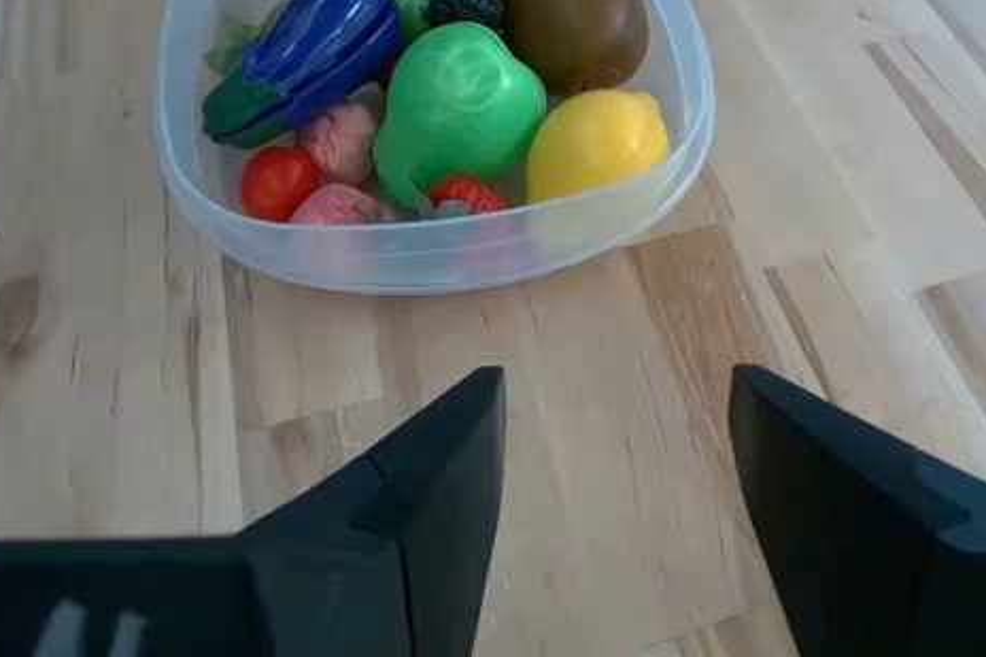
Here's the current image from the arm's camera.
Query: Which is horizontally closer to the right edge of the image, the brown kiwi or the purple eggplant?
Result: The brown kiwi
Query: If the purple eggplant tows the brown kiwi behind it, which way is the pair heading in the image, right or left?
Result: Left
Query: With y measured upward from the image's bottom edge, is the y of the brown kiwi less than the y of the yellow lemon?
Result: No
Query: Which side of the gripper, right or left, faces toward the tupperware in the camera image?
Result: Left
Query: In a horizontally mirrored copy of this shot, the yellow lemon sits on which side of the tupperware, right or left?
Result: Left
